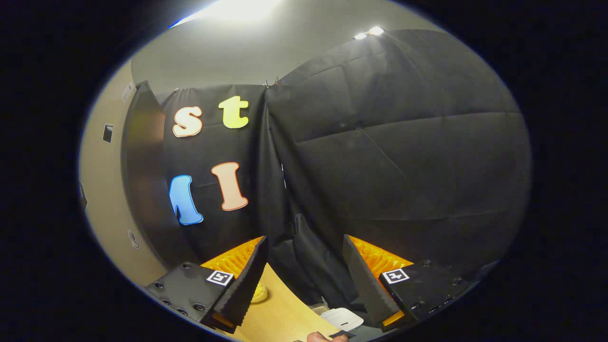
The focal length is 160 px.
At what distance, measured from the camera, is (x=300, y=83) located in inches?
25.59

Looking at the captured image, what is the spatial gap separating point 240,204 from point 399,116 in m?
0.857

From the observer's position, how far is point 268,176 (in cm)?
85.5

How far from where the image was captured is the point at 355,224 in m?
0.530

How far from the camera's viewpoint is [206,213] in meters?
0.646

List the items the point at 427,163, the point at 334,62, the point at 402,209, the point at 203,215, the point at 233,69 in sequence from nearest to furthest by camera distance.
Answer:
the point at 427,163 < the point at 402,209 < the point at 334,62 < the point at 203,215 < the point at 233,69

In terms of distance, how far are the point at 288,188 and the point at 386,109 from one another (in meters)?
0.663

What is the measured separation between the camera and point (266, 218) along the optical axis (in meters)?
0.839

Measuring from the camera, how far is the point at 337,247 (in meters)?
0.617

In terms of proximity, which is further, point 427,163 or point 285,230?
point 285,230

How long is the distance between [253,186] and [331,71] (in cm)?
79.0

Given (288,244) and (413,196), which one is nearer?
(413,196)

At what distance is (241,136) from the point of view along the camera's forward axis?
2.646ft

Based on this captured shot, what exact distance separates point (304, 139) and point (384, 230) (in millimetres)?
533

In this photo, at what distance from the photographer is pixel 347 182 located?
1.751ft

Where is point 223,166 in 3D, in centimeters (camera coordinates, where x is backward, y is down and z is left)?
(-73.2, -5.0, 43.3)

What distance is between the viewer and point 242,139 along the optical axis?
0.809 m

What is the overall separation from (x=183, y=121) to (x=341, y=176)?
2.827ft

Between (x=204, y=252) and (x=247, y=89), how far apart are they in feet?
3.892

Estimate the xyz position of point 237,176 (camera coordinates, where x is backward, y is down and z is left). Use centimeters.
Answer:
(-77.9, 1.1, 36.9)

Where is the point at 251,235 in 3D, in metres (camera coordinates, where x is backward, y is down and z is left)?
(-0.783, 0.401, 0.313)

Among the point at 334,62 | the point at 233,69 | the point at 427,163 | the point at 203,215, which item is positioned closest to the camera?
the point at 427,163

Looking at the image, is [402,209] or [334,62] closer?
[402,209]
